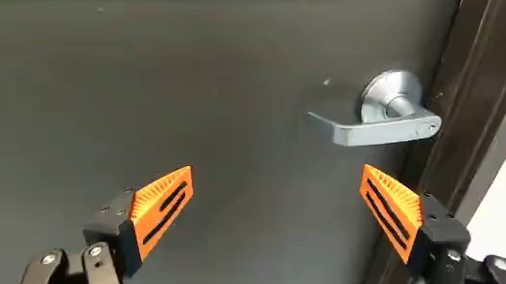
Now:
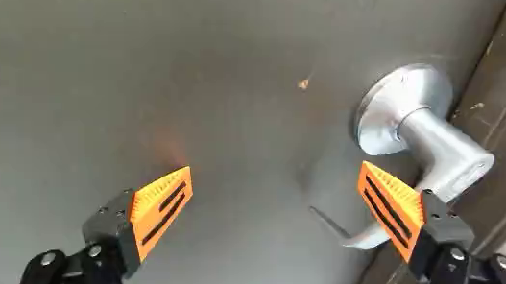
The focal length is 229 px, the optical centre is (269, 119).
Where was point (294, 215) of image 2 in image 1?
[320, 178]
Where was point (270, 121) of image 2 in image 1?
[305, 105]
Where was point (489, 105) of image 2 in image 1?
[446, 93]
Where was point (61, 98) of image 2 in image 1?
[200, 89]
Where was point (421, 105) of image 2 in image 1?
[400, 94]
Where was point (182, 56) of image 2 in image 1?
[262, 67]
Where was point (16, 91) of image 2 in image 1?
[180, 85]
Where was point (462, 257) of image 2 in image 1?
on the gripper
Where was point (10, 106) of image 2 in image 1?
[174, 94]
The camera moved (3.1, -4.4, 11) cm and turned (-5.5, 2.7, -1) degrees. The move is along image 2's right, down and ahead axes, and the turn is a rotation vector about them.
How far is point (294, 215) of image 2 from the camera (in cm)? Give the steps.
In image 1: (320, 178)
Lens distortion: small
With the camera's turn undone = (320, 178) rotated by (5.5, -2.7, 1) degrees = (307, 155)
Parallax in y = 155 - 215 = -60 px
Pixels from centre = 155 - 119 = 36 px
Depth = (focal length * move down - pixels from centre * move ahead) / parallax = (229 * (-4.4) - 36 * 11) / (-60) = (-1007.6 - 396) / (-60) = -1403.6 / (-60) = 23.4 cm
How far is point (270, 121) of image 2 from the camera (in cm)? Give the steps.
In image 1: (305, 105)
Lens distortion: small
With the camera's turn undone = (305, 105) rotated by (5.5, -2.7, 1) degrees = (295, 83)
Parallax in y = 83 - 121 = -38 px
Pixels from centre = 83 - 119 = -36 px
Depth = (focal length * move down - pixels from centre * move ahead) / parallax = (229 * (-4.4) - (-36) * 11) / (-38) = (-1007.6 - (-396)) / (-38) = -611.6 / (-38) = 16.1 cm
